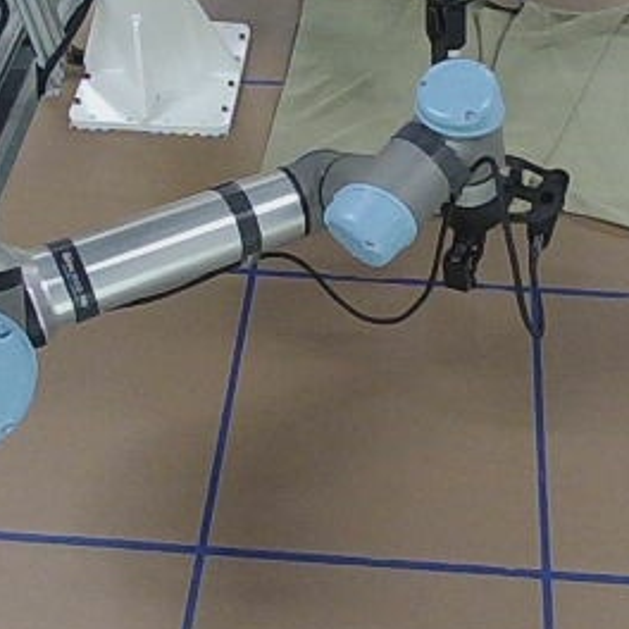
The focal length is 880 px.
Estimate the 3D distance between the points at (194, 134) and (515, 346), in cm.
61.9
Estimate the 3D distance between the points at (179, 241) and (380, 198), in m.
0.195
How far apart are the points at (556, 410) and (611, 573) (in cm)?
21.1
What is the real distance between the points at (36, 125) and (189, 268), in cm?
73.5
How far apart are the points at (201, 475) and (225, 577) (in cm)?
13.2
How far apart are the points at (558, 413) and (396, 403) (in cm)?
20.7
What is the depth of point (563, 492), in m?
1.060
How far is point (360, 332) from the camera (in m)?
1.191
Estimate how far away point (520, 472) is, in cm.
107.3
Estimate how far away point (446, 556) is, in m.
1.017
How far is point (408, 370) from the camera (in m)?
1.156
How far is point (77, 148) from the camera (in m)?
1.391
